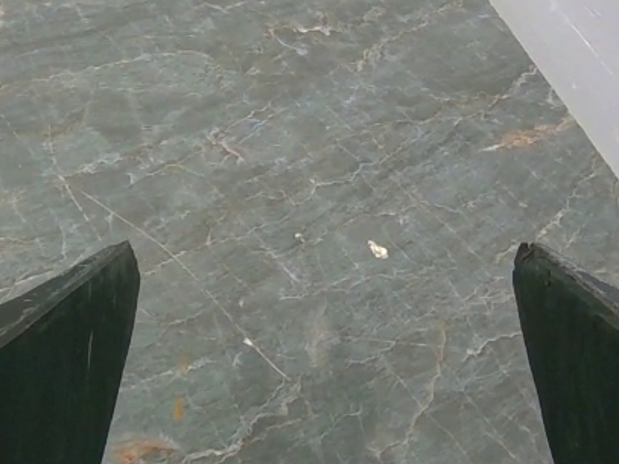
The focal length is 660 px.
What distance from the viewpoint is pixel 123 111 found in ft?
0.995

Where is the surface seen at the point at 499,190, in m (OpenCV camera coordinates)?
(0.093, -0.020, 0.319)

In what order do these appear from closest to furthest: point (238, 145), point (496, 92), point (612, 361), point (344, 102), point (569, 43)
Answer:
point (612, 361), point (238, 145), point (344, 102), point (496, 92), point (569, 43)

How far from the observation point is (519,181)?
32.5 centimetres

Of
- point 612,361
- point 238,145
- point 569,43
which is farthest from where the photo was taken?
point 569,43

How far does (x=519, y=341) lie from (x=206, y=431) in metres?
0.130

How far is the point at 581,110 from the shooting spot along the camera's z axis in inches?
15.38

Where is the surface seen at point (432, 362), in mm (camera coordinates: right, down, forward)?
(48, 50, 257)

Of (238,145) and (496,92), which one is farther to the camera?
(496,92)

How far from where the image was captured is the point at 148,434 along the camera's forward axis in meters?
0.223

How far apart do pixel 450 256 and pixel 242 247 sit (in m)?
0.091

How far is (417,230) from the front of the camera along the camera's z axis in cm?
29.4

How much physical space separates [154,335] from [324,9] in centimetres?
22.4

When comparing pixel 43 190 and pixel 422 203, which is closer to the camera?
pixel 43 190

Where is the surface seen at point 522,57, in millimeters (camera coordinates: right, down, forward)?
(130, -107, 389)

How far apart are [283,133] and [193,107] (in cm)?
4.4

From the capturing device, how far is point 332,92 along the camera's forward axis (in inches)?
13.27

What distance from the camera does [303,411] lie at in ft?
0.777

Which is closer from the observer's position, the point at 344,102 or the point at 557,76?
the point at 344,102

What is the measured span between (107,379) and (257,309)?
5.00 inches

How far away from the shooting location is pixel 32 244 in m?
0.256

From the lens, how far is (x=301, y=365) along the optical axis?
0.246m

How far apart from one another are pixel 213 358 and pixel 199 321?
1.5cm
